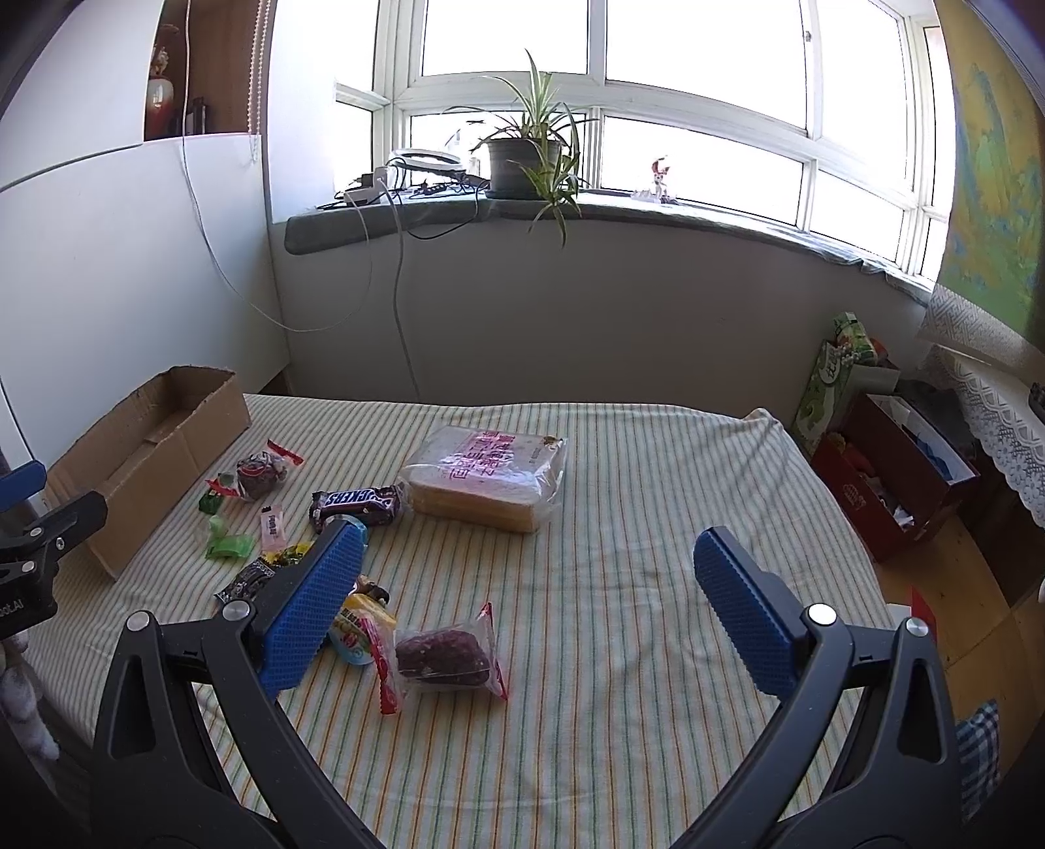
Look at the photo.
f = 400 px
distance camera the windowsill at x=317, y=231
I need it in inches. 24.9 inches
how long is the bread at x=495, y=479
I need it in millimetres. 113 millimetres
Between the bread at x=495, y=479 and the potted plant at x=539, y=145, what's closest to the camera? The bread
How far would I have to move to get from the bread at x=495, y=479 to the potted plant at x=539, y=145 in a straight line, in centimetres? 56.6 centimetres
